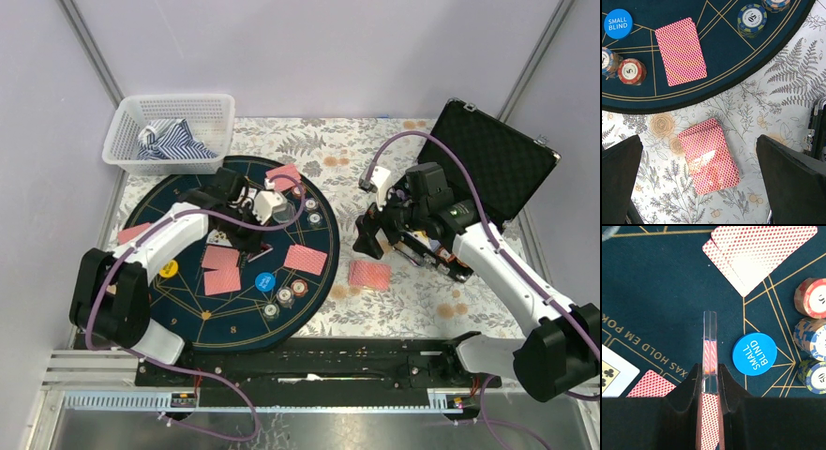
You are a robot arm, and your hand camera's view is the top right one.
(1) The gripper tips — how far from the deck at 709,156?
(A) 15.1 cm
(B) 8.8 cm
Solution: (A) 15.1 cm
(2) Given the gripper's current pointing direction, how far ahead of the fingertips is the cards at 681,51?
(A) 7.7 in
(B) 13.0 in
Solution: (A) 7.7 in
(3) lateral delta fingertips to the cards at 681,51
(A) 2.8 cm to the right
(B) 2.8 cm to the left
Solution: (B) 2.8 cm to the left
